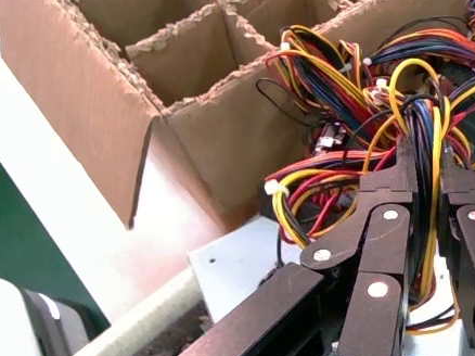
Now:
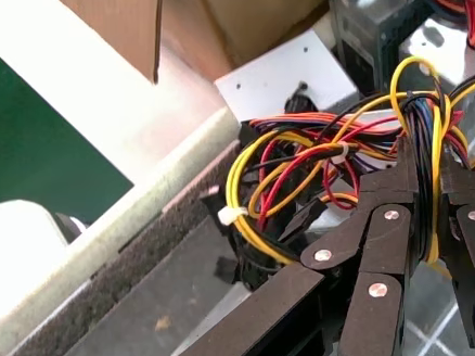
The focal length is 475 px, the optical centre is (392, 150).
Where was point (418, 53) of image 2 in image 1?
hidden
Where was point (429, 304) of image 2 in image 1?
out of view
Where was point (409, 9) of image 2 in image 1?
hidden
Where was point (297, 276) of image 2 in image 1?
on the gripper
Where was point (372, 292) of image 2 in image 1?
on the gripper
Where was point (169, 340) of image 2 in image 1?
out of view
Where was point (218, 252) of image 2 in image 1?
out of view
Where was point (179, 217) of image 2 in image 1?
out of view
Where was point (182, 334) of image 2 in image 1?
out of view
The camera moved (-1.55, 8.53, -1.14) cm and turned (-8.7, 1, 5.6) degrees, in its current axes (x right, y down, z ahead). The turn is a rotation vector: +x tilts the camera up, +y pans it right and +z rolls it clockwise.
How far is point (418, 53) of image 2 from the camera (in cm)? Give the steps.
In image 1: hidden, so can't triangulate
Estimated depth ≈ 35.1 cm
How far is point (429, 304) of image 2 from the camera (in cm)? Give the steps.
In image 1: out of view, so can't triangulate
Estimated depth ≈ 42.0 cm
